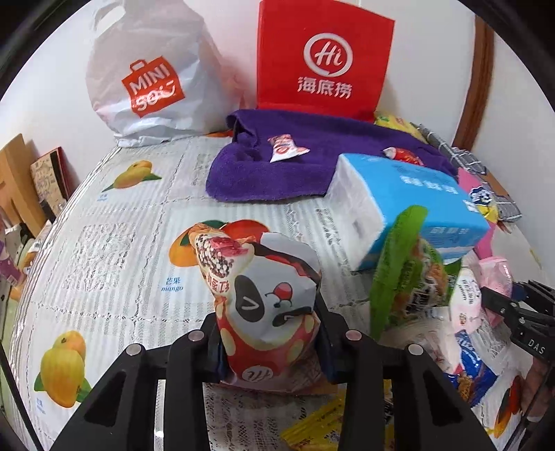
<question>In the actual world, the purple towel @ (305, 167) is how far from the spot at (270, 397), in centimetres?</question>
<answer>Around 17.5 cm, point to point.</answer>
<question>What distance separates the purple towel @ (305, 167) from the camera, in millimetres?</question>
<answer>I'd say 180 mm.</answer>
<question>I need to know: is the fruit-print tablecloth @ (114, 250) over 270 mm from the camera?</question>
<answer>No</answer>
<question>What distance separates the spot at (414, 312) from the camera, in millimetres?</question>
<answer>Maybe 90 mm.</answer>
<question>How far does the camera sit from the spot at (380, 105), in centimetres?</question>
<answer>Around 41.3 cm.</answer>
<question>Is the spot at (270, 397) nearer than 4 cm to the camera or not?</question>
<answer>No</answer>
